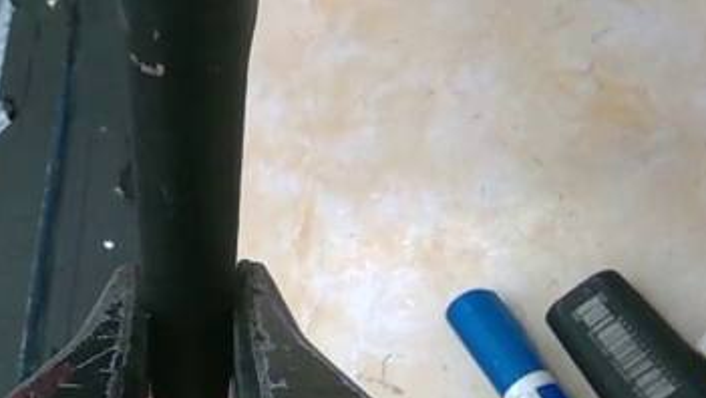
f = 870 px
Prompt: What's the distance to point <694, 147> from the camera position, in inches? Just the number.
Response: 10.4

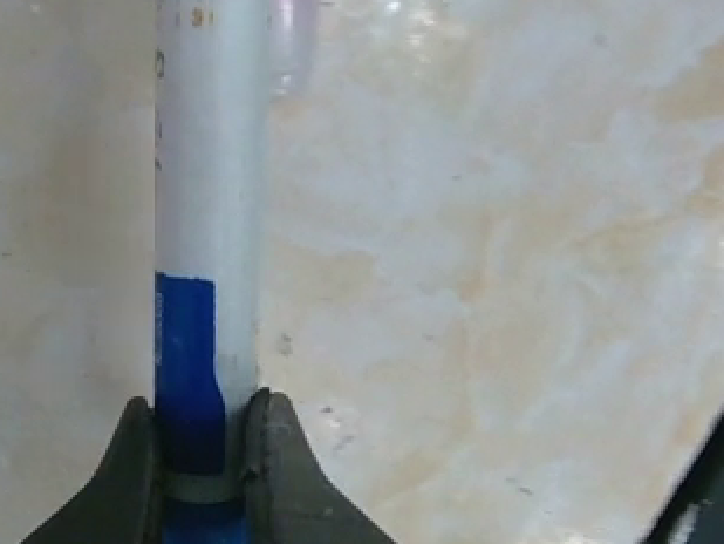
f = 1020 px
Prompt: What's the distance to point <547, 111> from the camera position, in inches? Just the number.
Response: 8.1

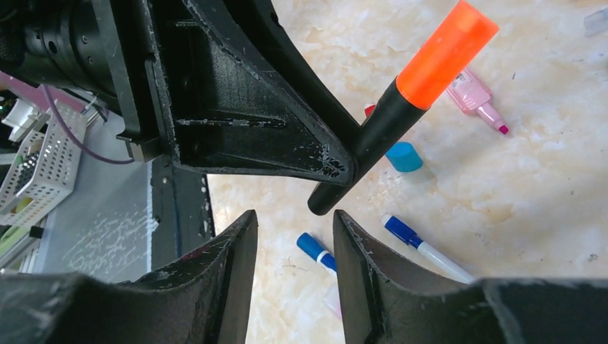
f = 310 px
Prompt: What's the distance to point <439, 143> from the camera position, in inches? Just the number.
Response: 11.1

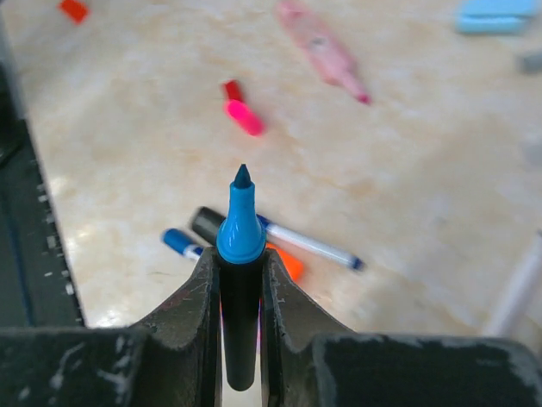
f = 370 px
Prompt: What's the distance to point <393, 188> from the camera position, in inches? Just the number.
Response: 10.4

